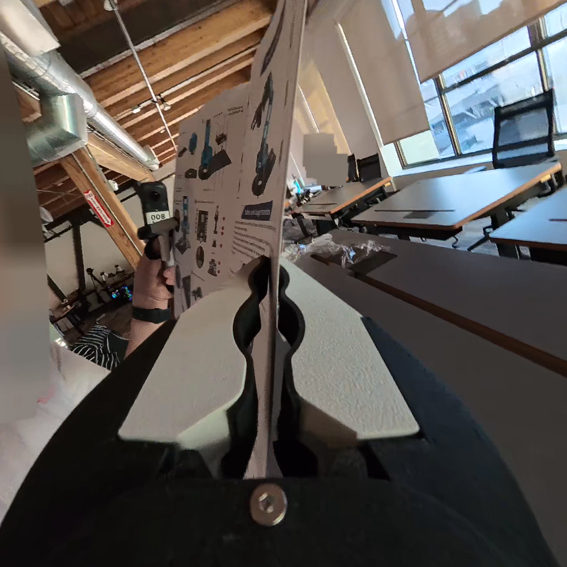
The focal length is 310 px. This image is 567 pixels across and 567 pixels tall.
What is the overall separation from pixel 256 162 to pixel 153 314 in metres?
0.472

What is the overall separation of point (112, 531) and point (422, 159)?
5821 millimetres

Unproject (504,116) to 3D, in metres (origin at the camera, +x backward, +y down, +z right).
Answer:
(-2.440, -1.262, 1.662)

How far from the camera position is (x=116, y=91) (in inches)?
163.34

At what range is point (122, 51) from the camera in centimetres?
319.2

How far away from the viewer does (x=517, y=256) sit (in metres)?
1.477

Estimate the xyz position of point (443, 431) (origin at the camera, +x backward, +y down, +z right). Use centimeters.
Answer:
(-6.5, 3.1, 3.3)

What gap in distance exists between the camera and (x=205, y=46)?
4.297 metres

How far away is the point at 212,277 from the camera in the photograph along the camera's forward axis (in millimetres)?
237

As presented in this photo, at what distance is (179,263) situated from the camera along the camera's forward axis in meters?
0.388

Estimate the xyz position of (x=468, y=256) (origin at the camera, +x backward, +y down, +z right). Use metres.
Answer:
(-0.620, -0.051, 0.354)

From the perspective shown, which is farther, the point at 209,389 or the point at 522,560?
the point at 209,389

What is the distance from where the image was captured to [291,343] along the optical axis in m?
0.105

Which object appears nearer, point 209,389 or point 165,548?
point 165,548

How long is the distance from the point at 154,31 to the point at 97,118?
116.6cm

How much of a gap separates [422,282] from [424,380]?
584mm

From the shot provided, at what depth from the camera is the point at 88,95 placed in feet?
10.161

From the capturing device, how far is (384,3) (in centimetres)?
399.5

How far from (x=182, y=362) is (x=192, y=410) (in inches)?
0.60

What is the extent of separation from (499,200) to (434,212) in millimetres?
348
